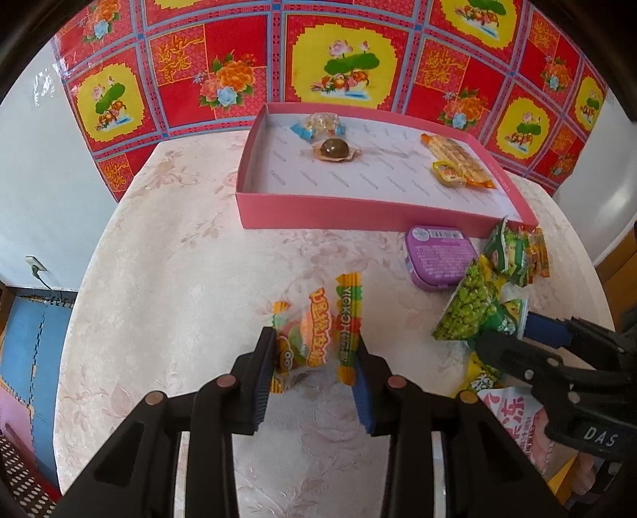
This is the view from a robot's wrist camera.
Input: I want to know how far the surface at column 500, row 322 is from the camera. In m, please. Format: JSON
Output: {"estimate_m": 0.101}
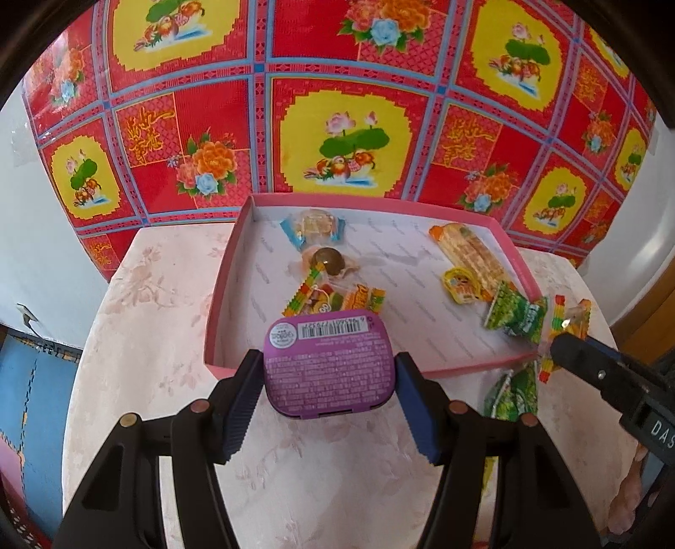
Input: I want to know how far the surface at column 344, row 504 is from the camera. In m, please. Format: JSON
Output: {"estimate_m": 0.112}
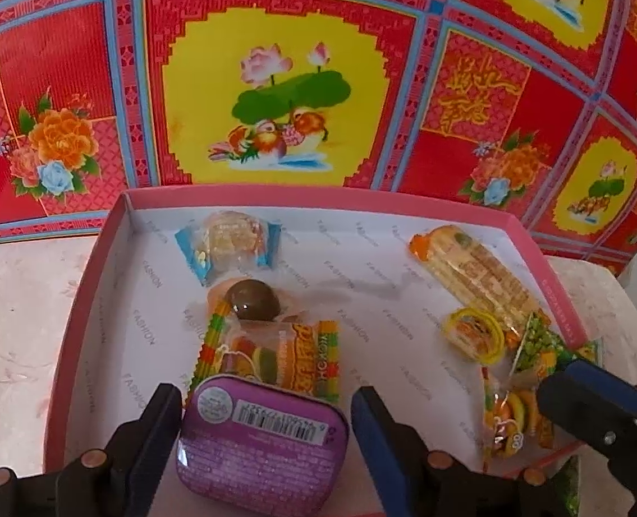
Input: I want to know how far the surface at column 430, row 230 is from the camera. In m, please. Format: JSON
Output: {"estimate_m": 0.237}
